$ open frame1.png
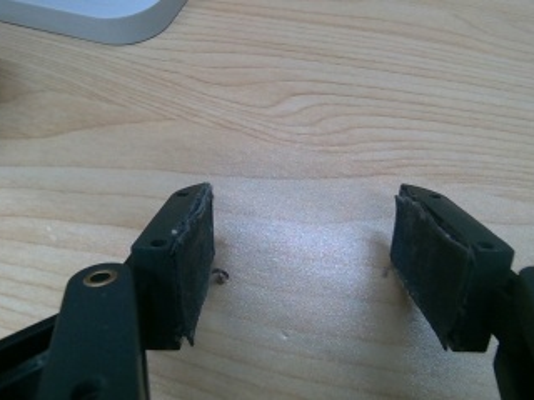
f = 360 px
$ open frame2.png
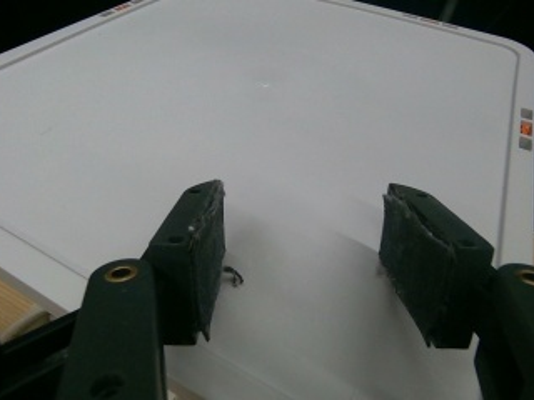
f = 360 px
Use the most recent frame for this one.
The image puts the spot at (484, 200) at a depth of 13.0 cm.
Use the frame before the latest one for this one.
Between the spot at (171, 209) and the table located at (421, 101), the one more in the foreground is the spot at (171, 209).
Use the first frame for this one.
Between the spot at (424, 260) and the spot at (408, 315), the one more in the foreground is the spot at (424, 260).
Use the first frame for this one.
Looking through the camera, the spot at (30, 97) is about 14.1 cm away.
